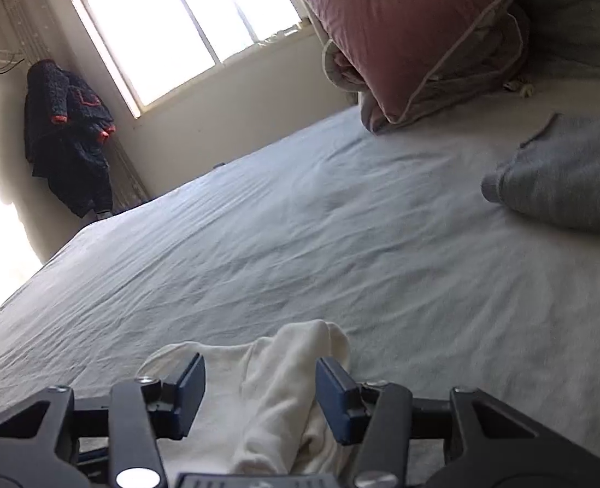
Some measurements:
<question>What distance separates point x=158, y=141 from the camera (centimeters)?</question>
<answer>Around 267.2 centimeters</answer>
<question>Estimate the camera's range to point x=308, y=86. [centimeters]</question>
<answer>Around 241.4 centimeters</answer>
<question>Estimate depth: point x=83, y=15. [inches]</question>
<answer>Around 90.8 inches</answer>
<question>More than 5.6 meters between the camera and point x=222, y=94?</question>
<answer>No</answer>
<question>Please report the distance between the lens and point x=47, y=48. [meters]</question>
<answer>Around 2.287 meters</answer>
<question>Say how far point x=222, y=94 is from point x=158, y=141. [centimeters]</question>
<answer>Around 57.5 centimeters</answer>
